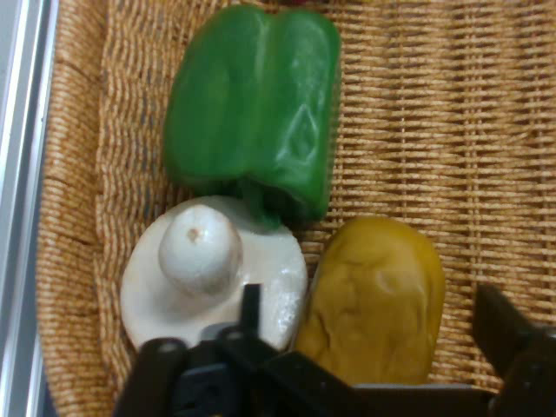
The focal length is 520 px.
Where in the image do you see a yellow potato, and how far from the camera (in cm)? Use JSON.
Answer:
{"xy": [374, 294], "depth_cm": 17.7}

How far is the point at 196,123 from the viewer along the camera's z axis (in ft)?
0.64

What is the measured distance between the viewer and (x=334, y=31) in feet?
0.67

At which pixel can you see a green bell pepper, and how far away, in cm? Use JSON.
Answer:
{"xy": [257, 104], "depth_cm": 19.1}

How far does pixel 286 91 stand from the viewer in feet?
0.63

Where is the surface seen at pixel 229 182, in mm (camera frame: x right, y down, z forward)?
(-18, -9, 192)

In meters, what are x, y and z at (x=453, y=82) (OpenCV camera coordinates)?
(0.079, -0.056, 0.237)

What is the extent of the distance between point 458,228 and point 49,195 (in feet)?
0.54

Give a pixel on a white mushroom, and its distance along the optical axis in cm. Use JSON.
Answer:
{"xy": [213, 274], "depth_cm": 16.9}

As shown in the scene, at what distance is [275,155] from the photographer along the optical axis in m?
0.19

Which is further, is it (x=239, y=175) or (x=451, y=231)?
(x=451, y=231)

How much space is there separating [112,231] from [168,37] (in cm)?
9.9

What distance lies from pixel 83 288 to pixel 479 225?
16.2 cm

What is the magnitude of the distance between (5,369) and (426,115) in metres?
0.29

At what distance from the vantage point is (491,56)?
9.35 inches

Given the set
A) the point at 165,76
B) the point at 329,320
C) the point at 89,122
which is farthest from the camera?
the point at 165,76

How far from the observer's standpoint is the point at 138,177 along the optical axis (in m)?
0.23

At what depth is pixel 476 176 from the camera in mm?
228

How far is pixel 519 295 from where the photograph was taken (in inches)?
8.56

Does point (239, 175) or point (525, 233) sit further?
point (525, 233)
